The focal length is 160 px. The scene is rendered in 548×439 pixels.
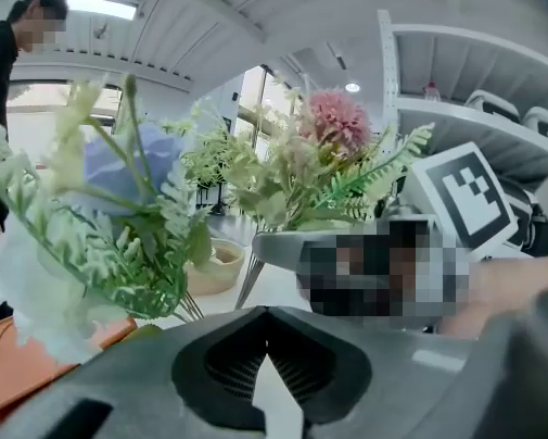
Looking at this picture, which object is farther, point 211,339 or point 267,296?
point 267,296

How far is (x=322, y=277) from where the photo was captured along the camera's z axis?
0.098m

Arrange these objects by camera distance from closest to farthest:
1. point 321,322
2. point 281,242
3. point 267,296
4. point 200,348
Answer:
point 200,348 → point 321,322 → point 281,242 → point 267,296

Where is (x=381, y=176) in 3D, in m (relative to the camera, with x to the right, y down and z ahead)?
(0.089, -0.036, 0.122)

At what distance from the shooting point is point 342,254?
9.4cm

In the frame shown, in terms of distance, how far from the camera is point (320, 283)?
0.320 feet

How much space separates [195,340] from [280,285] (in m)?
0.439

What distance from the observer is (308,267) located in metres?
0.104

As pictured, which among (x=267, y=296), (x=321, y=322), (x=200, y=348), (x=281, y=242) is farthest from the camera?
(x=267, y=296)

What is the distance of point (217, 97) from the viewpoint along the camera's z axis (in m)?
3.071

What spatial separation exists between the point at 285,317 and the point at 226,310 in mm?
303

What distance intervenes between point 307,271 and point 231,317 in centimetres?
5.6

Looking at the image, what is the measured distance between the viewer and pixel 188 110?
8.840ft

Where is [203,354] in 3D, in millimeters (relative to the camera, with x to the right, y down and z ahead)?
(-28, 54, 50)

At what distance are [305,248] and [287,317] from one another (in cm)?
4.6

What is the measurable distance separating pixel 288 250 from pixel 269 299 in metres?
0.335

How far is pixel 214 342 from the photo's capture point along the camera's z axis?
2.27 inches

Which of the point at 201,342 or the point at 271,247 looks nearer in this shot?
the point at 201,342

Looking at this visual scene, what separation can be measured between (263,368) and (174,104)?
3.790 meters

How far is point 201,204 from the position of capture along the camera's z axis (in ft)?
10.713

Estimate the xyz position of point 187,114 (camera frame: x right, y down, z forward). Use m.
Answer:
(-1.687, -2.099, 2.703)

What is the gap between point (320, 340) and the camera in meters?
0.061

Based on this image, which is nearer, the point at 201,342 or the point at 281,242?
the point at 201,342
